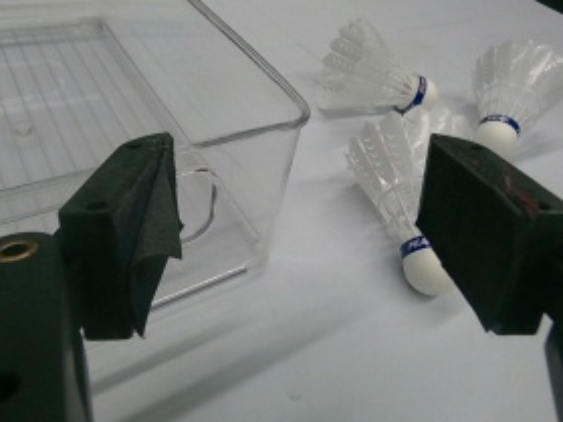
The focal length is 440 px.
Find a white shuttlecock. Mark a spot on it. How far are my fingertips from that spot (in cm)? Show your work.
Where the fingertips would meet: at (298, 175), depth ≈ 10.8 cm
White shuttlecock: at (523, 75), depth ≈ 28.3 cm
Forward = object depth - fingertip depth = 28.3 - 10.8 = 17.5 cm
Right of the fingertips ≈ 15.4 cm
Down from the fingertips ≈ -7.3 cm
Straight-line distance = √(forward² + right² + down²) = √(17.5² + 15.4² + (-7.3)²) = 24.4 cm
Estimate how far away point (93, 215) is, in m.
0.073
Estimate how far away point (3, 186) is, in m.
0.198
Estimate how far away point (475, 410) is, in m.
0.161
